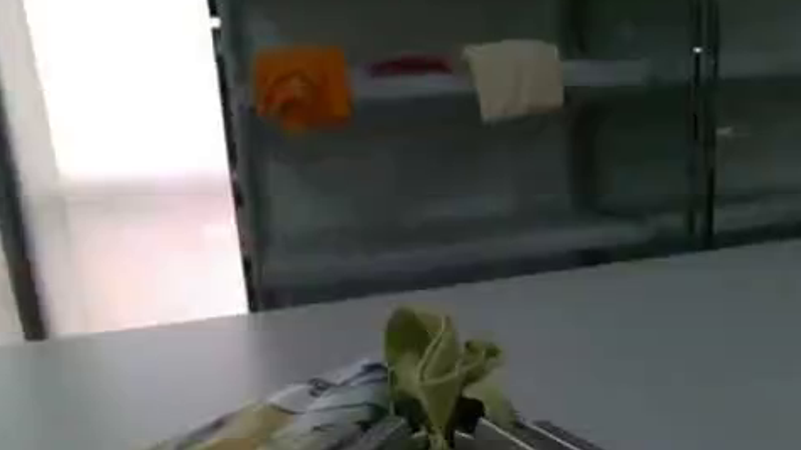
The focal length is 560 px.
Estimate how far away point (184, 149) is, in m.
1.585
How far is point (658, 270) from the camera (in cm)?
64.3
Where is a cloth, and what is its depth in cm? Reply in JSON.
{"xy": [515, 68], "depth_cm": 115.6}
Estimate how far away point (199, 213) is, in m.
1.627
